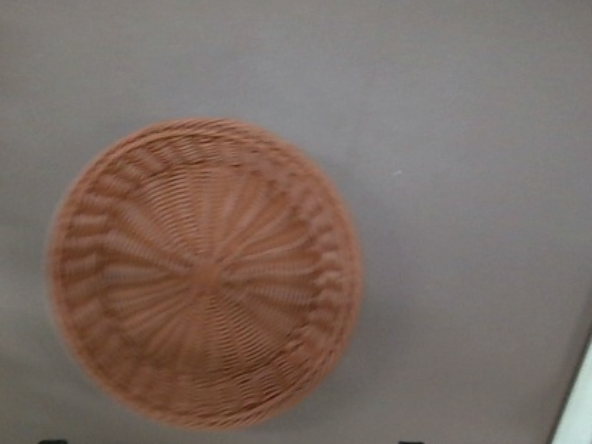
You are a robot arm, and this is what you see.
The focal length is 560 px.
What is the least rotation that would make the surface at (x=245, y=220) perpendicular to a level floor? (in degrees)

Approx. 89 deg

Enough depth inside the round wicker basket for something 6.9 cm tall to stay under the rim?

No

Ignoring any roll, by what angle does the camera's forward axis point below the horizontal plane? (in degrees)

Approx. 86 deg

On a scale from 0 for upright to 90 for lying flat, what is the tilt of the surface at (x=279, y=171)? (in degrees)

Approx. 32 deg

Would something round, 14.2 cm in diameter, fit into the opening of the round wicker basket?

Yes

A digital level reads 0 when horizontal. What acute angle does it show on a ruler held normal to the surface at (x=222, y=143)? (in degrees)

Approx. 34 deg

